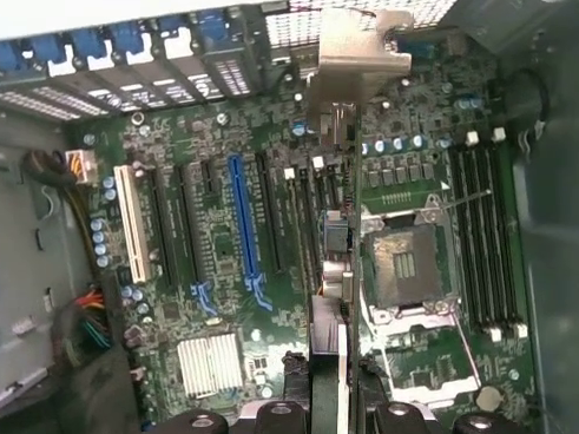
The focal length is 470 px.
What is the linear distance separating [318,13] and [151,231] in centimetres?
19.7

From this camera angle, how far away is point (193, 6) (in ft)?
0.654

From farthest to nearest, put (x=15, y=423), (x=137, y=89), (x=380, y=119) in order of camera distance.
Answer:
(x=380, y=119) > (x=137, y=89) > (x=15, y=423)

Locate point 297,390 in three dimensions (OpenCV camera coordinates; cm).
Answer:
(0.2, 4.8, 12.6)

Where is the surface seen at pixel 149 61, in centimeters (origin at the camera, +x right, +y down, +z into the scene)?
(-7.3, -8.1, 24.7)

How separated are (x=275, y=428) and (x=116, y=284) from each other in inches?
11.15

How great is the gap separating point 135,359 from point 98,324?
0.159 feet

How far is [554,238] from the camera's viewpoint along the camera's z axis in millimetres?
301

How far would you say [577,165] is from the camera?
262 millimetres

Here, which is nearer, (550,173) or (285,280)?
(550,173)

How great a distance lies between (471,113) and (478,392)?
215 mm

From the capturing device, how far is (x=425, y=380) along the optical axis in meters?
0.354

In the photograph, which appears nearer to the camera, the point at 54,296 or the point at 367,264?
the point at 54,296

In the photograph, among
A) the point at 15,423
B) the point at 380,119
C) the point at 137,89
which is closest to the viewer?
the point at 15,423

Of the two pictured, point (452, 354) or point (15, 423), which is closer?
point (15, 423)

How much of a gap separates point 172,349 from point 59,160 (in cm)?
16.2

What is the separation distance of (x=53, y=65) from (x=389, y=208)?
0.770ft

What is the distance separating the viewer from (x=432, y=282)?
1.147ft

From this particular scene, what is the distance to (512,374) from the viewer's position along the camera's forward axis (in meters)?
0.351

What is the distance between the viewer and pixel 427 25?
0.304m

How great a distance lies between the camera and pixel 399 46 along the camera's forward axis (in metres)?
0.332

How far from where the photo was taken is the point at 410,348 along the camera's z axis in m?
0.353

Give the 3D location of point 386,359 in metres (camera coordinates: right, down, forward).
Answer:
(0.075, 0.109, 0.352)
